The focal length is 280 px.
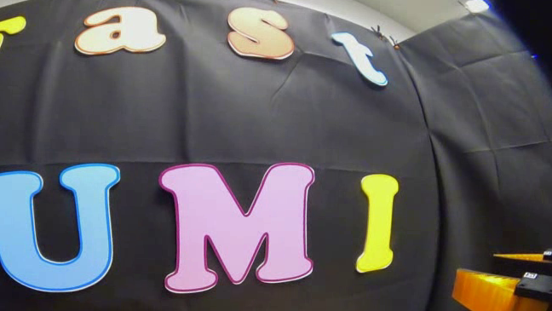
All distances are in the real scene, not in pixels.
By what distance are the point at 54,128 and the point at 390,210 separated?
92.6 cm

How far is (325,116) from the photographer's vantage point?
74.7 cm

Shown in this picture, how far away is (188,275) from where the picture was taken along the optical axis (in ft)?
1.704

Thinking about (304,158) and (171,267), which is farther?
(304,158)

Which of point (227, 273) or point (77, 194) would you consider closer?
point (77, 194)

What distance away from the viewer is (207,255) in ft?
1.803

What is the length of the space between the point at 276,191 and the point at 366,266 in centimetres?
37.0

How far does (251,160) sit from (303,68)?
1.215ft

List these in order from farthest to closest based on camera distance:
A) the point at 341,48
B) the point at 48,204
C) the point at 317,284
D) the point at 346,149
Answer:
the point at 341,48
the point at 346,149
the point at 317,284
the point at 48,204

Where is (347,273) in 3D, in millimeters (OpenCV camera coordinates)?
(218, 338, 674)

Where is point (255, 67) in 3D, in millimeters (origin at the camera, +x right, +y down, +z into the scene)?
(-38, -274, 723)

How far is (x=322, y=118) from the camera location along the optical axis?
2.427 feet

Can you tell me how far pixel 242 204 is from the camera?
603 millimetres

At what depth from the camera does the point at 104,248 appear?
17.90 inches

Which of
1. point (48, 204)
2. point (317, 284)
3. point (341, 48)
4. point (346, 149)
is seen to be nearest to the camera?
point (48, 204)

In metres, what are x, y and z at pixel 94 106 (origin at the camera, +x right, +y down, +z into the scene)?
(-0.401, -0.155, 0.529)

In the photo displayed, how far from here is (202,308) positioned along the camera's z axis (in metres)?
0.523

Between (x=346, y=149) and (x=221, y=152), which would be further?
(x=346, y=149)

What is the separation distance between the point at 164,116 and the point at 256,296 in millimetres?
536

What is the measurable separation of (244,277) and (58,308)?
1.549 ft

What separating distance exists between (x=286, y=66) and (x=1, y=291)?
3.396 feet

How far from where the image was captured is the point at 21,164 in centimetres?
41.2

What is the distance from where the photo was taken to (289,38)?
808mm
